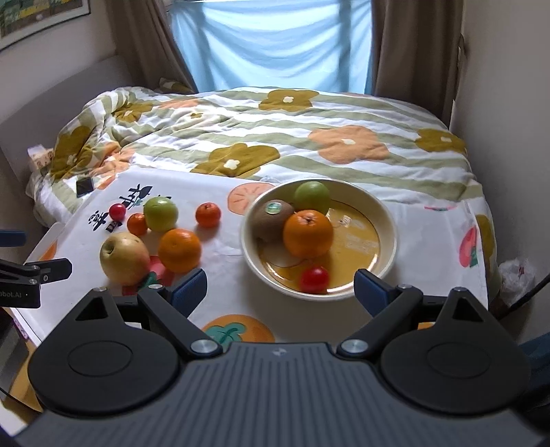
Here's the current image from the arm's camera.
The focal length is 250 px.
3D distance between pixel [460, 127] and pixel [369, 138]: 658 millimetres
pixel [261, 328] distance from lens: 258 millimetres
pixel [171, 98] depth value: 1310 millimetres
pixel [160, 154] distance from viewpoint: 939 millimetres
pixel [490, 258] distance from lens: 473 millimetres
